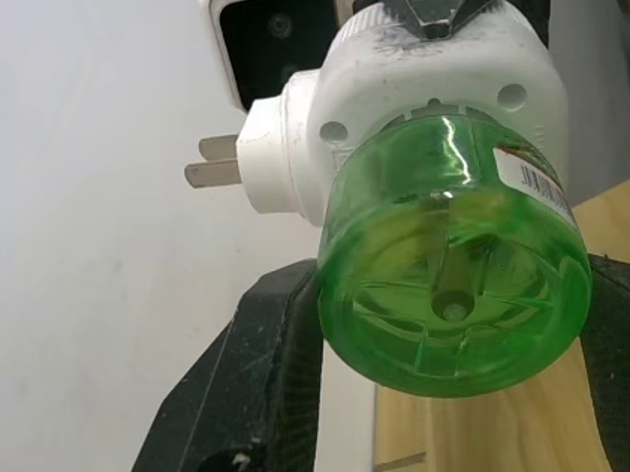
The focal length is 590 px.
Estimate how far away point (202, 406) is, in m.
0.064
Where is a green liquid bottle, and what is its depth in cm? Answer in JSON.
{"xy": [455, 270], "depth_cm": 8.5}
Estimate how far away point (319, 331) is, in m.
0.091
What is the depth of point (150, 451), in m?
0.061
